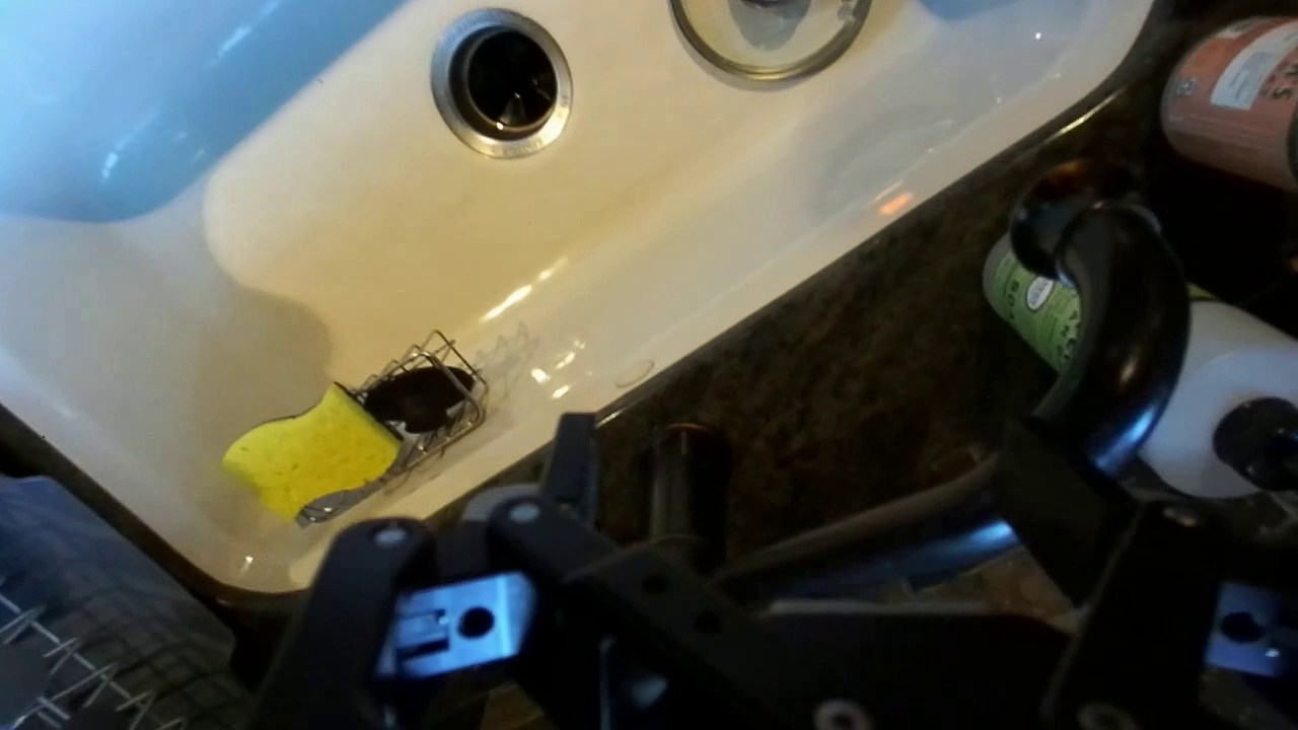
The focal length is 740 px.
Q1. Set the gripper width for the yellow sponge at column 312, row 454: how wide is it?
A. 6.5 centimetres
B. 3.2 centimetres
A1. A.

